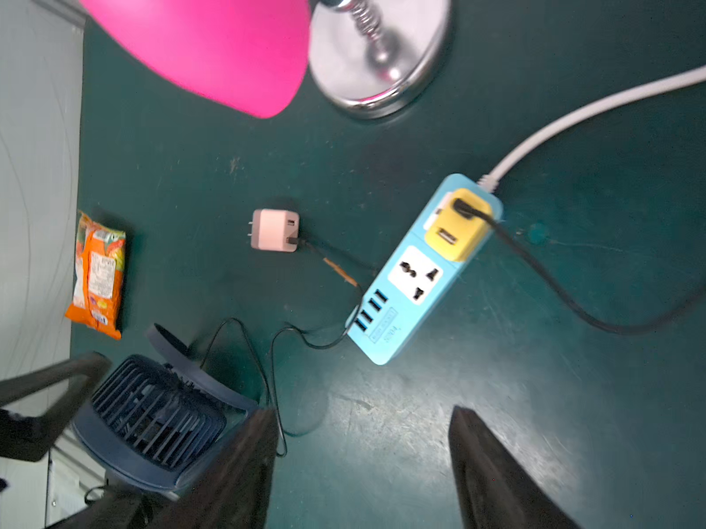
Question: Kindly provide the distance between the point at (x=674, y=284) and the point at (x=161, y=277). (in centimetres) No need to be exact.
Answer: 55 cm.

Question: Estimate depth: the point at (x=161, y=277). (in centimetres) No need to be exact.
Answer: 44 cm.

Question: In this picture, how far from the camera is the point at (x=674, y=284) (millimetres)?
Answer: 201 mm.

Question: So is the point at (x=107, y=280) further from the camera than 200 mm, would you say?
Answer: Yes.

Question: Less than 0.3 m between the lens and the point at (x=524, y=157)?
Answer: Yes.

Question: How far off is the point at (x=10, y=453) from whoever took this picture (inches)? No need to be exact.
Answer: 7 in.

